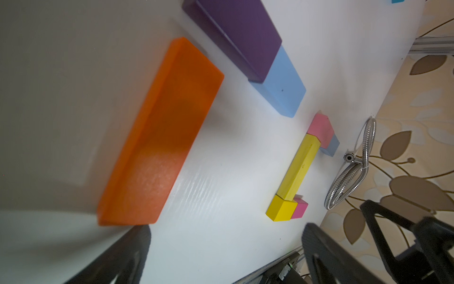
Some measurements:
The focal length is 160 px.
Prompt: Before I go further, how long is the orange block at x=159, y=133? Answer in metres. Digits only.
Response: 0.089

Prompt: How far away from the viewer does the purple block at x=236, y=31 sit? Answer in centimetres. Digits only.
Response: 8.2

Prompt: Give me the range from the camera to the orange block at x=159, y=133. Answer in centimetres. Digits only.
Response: 7.7

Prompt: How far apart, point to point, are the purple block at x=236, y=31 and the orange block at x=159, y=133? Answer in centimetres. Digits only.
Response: 6.2

